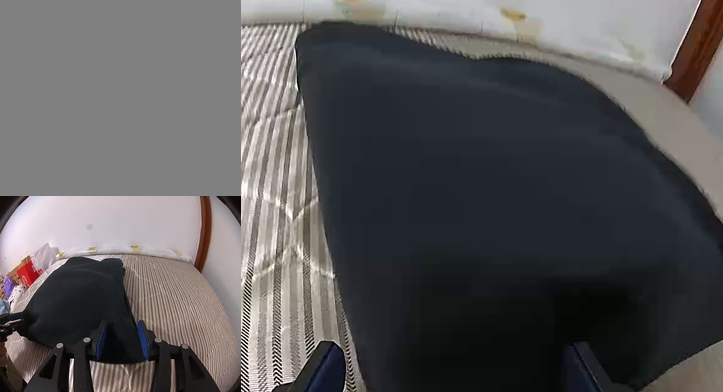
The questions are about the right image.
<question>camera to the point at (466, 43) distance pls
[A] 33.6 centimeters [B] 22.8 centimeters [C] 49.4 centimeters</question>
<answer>C</answer>
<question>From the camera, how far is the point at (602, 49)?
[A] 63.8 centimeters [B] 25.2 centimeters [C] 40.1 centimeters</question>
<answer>A</answer>
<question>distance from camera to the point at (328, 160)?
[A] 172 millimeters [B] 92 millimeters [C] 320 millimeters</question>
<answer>A</answer>
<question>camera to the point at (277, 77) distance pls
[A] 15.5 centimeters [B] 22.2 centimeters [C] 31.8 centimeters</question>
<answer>C</answer>
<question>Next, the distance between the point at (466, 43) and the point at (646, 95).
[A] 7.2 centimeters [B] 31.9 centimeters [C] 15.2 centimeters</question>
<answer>B</answer>
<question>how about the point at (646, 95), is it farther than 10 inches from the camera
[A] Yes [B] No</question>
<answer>A</answer>
